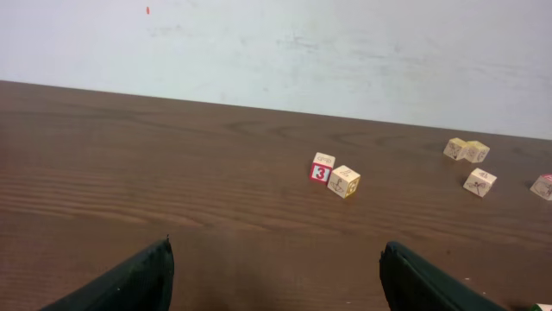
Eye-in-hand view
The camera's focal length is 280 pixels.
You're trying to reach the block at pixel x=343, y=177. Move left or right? Right
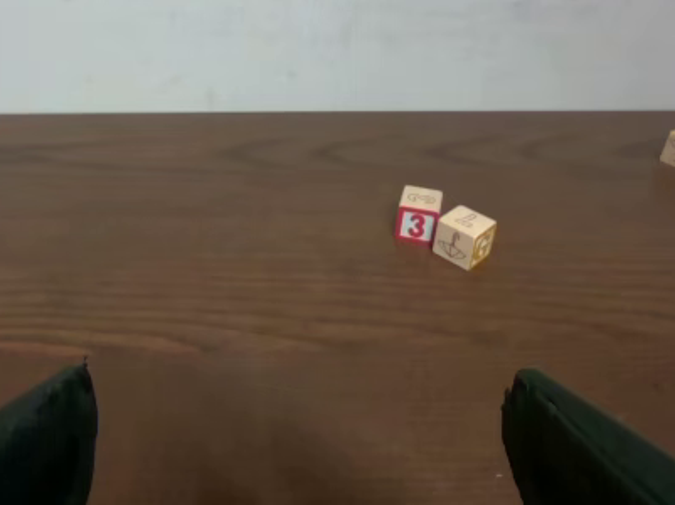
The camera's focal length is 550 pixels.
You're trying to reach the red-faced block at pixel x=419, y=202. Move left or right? Right
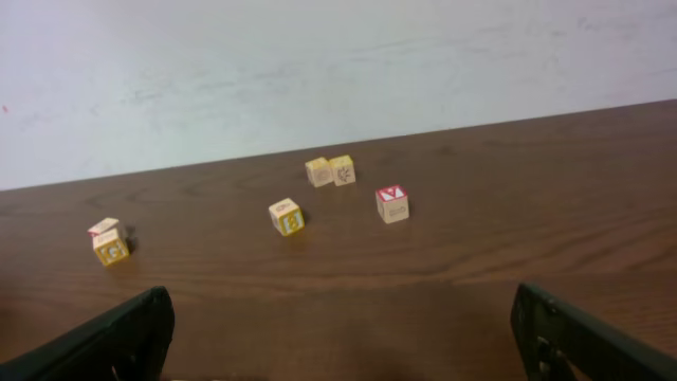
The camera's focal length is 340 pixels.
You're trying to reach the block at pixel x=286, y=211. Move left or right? Left
